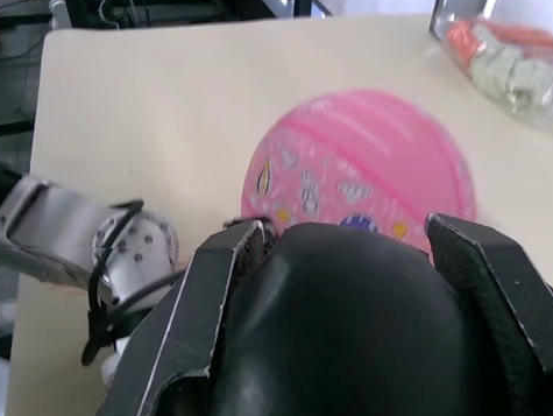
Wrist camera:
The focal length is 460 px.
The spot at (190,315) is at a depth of 65 millimeters.
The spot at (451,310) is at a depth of 65 millimeters.
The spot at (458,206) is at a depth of 289 millimeters.
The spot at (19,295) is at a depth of 380 millimeters.
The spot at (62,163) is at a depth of 515 millimeters.
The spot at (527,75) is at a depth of 606 millimeters.
